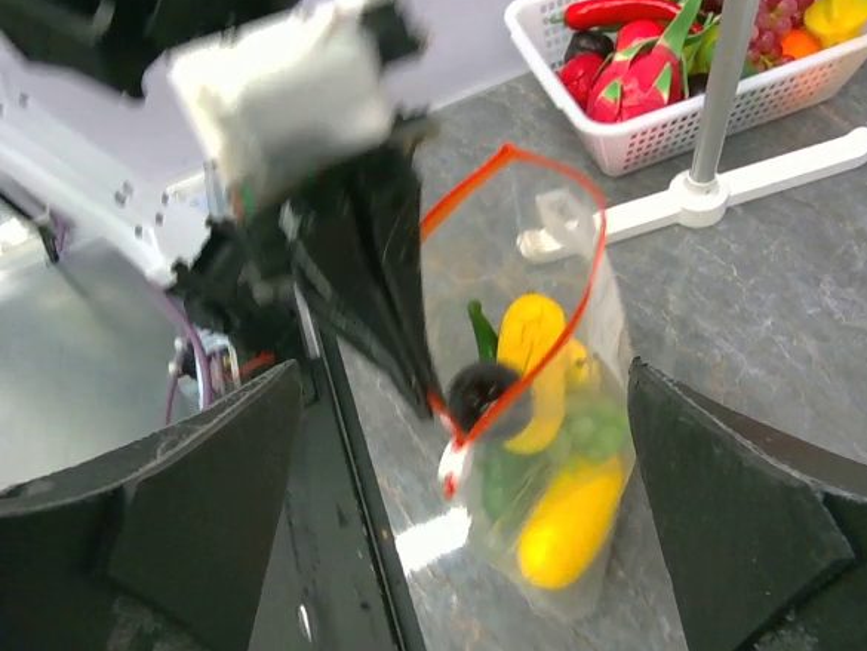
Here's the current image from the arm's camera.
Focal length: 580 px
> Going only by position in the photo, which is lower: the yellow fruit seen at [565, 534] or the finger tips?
The yellow fruit seen at [565, 534].
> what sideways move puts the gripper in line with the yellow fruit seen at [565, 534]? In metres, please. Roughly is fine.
0.06 metres right.
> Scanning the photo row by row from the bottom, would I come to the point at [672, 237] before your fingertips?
No.
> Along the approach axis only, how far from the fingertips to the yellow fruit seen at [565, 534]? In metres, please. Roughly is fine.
0.04 metres.
